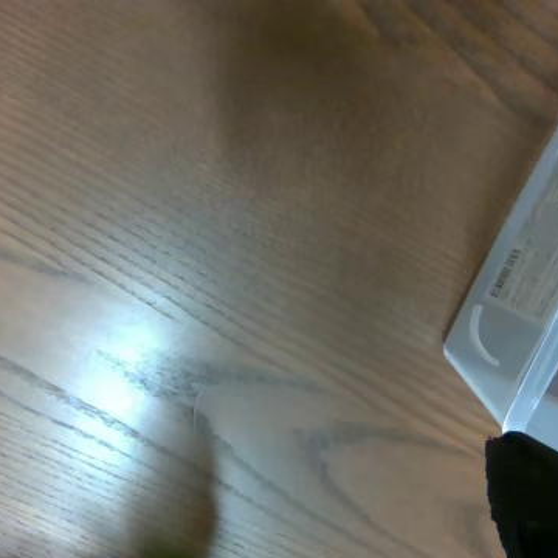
- What is the projected distance from the fingertips to the container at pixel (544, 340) along the approach direction?
[A] 0.091 m
[B] 0.185 m
- [A] 0.091 m
- In this picture, the container is left of the gripper or right?
[A] right
[B] left
- [A] right
